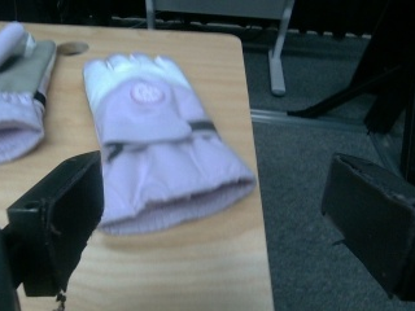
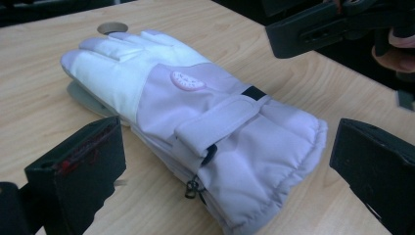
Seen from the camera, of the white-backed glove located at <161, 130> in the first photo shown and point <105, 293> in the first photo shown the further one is the white-backed glove located at <161, 130> in the first photo shown.
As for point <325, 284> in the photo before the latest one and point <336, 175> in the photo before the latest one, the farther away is point <325, 284> in the photo before the latest one.
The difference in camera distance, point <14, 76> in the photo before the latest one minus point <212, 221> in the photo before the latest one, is seven centimetres.
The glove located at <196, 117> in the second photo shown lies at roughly fifteen centimetres from the camera.
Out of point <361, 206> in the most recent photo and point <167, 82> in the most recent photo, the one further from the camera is point <361, 206> in the most recent photo.
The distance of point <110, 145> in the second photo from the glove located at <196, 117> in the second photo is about eight centimetres.
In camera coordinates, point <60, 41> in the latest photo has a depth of thirty-two centimetres.
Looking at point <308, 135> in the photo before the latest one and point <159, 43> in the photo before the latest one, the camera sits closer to point <159, 43> in the photo before the latest one.
